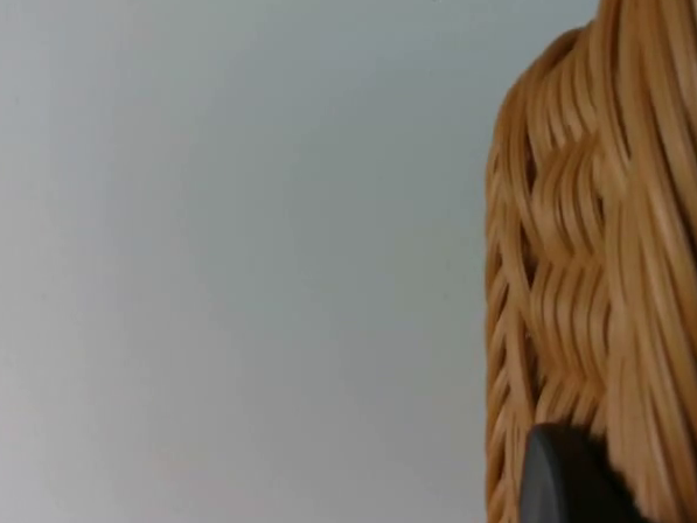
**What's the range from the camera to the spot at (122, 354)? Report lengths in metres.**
0.286 m

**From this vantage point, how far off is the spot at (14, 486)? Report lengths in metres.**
0.277 m

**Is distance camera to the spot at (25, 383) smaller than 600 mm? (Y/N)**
Y

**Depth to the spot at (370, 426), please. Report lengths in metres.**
0.294 m

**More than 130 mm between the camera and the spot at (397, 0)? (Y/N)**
Y

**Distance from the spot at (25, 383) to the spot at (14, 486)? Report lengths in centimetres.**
3.9 cm

